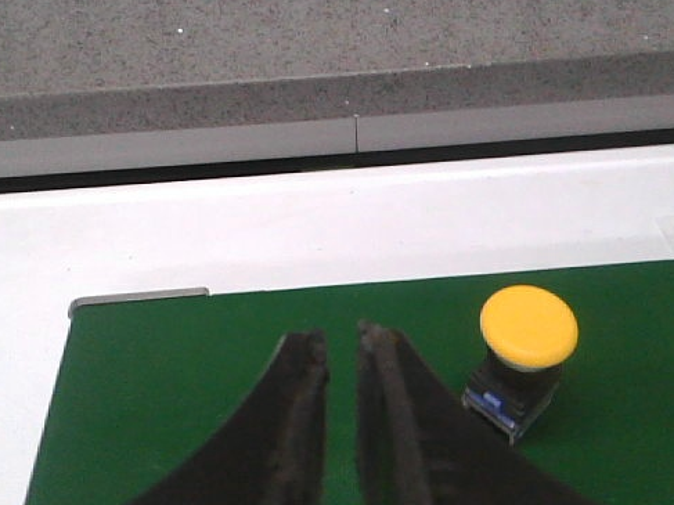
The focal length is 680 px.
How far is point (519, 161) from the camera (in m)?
0.543
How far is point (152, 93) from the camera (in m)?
0.478
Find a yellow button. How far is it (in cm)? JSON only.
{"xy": [529, 327], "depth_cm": 26.8}
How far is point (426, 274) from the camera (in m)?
0.471
